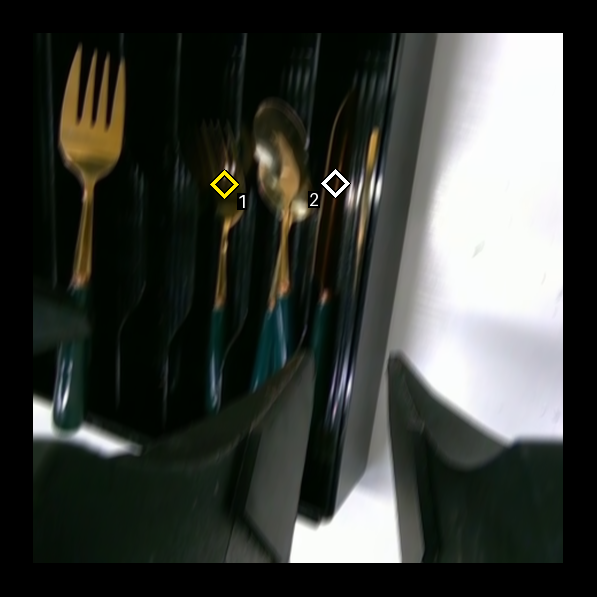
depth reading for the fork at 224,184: 27.3 cm
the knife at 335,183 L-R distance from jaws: 1.2 cm left
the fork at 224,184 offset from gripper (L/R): 8.1 cm left
